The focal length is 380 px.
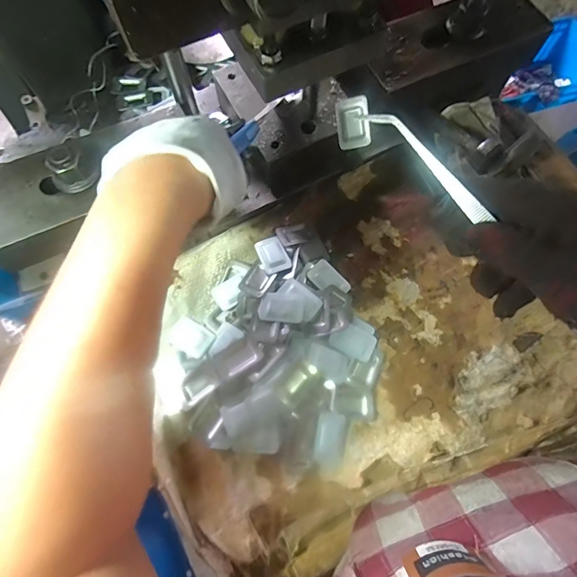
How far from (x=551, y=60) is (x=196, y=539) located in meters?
1.805

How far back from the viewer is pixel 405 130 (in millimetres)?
300

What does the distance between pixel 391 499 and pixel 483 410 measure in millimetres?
120

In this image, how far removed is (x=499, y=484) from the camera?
24.9 cm

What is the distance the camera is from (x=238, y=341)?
332 mm

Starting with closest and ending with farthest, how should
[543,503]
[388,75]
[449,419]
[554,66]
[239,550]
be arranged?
[543,503], [239,550], [449,419], [388,75], [554,66]

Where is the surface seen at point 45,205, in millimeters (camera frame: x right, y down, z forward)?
(-204, -70, 319)

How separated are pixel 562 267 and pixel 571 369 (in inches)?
6.41

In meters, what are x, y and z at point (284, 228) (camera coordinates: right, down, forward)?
(-0.004, -0.060, 0.379)

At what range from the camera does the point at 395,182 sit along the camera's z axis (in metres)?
0.389

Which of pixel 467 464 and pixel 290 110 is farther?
pixel 290 110

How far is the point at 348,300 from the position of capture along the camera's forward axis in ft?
1.165

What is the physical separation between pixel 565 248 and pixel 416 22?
0.282 meters

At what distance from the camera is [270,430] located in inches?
12.38

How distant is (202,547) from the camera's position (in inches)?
11.24

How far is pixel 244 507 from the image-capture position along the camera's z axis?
306 mm

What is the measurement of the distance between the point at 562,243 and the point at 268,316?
0.221 meters

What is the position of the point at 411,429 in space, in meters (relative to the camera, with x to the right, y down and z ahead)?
(0.108, 0.123, 0.331)

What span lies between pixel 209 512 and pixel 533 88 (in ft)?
4.753

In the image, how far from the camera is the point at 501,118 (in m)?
0.416

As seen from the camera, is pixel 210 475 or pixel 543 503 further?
pixel 210 475

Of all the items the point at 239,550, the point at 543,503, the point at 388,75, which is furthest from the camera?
the point at 388,75
